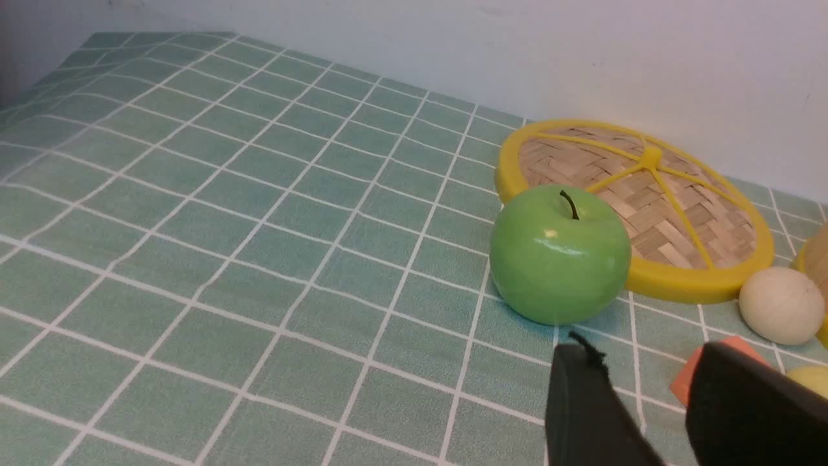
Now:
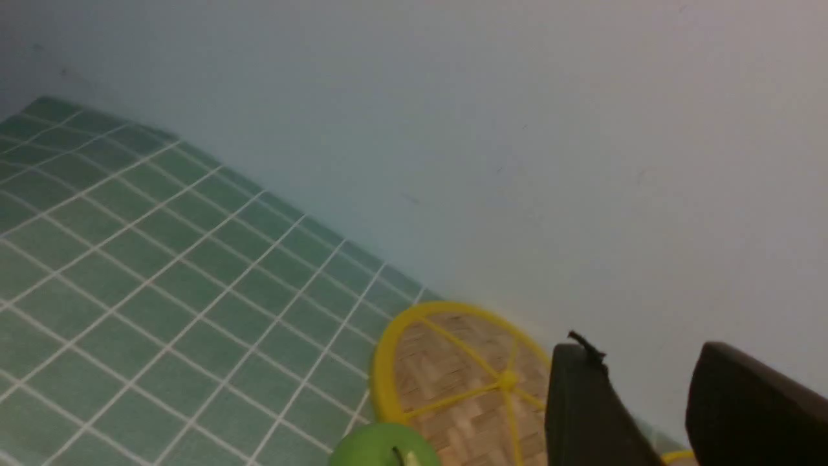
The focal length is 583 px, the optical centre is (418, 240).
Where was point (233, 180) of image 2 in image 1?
[301, 59]
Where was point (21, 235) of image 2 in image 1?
[113, 121]
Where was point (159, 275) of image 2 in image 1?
[258, 137]
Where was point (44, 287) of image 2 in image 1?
[149, 157]
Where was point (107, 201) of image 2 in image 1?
[186, 88]
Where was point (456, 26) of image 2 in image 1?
out of view
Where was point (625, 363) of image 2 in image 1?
[778, 121]
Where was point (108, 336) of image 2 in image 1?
[226, 187]
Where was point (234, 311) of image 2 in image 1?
[344, 157]
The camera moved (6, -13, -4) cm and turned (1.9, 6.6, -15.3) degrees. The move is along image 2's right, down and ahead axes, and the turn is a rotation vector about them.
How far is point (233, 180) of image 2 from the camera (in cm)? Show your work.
Same point in image 1: (301, 59)
Lens distortion: small
Corrected for the turn = (301, 59) rotated by (-1.9, -6.6, 15.3) degrees = (283, 42)
Shift in y = 42 - 180 = -138 px
Pixels from centre = 42 - 240 = -198 px
Depth = (focal length * move down - pixels from centre * move ahead) / shift = (583 * (-13) - (-198) * (-4)) / (-138) = (-7579 - 792) / (-138) = -8371 / (-138) = 60.7 cm
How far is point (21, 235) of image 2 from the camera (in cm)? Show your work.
Same point in image 1: (113, 121)
Lens distortion: small
Corrected for the turn = (113, 121) rotated by (-1.9, -6.6, 15.3) degrees = (69, 44)
Shift in y = 44 - 235 = -191 px
Pixels from centre = 44 - 240 = -196 px
Depth = (focal length * move down - pixels from centre * move ahead) / shift = (583 * (-13) - (-196) * (-4)) / (-191) = (-7579 - 784) / (-191) = -8363 / (-191) = 43.8 cm
